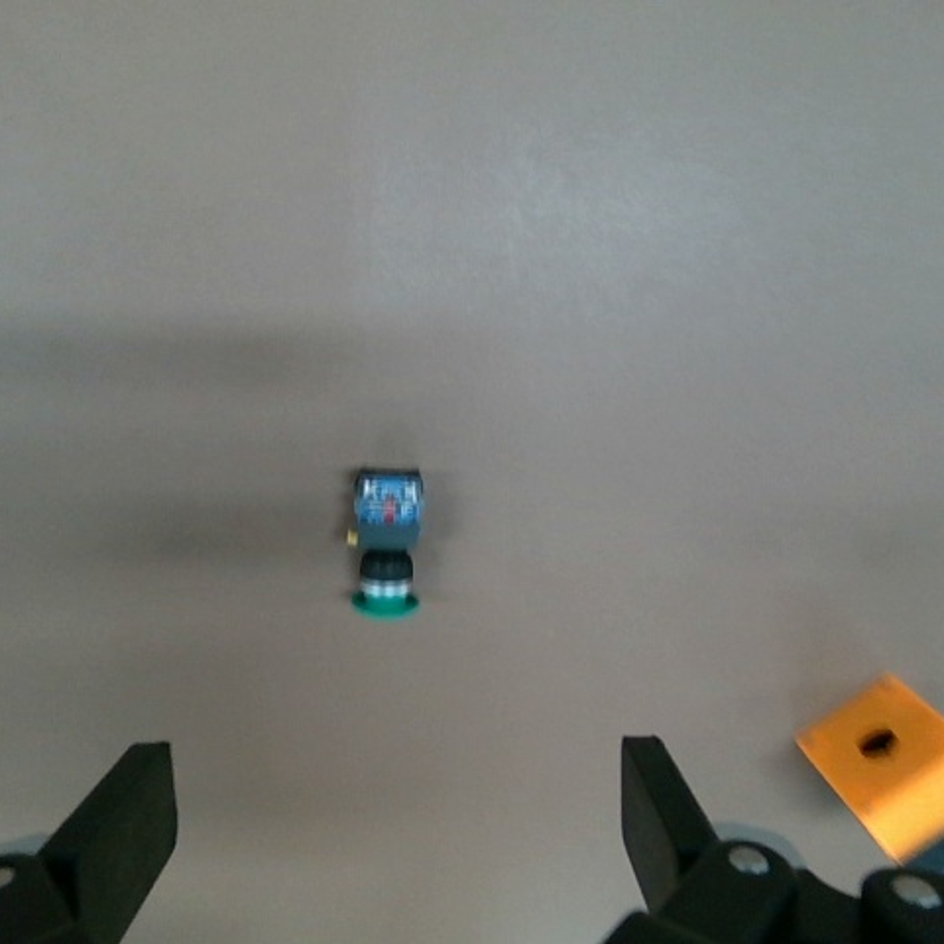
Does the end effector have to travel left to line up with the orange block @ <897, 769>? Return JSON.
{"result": false}
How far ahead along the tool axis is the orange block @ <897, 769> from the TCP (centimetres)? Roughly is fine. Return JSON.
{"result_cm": 23}
